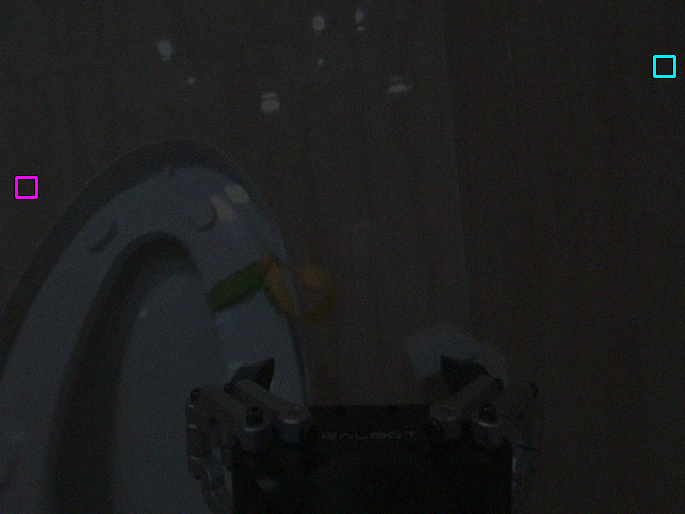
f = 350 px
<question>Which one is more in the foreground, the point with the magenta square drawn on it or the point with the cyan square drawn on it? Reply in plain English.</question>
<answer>Closer: the point with the cyan square drawn on it</answer>
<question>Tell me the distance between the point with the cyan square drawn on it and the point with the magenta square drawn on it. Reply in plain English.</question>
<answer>Around 103.7 centimeters, point to point.</answer>
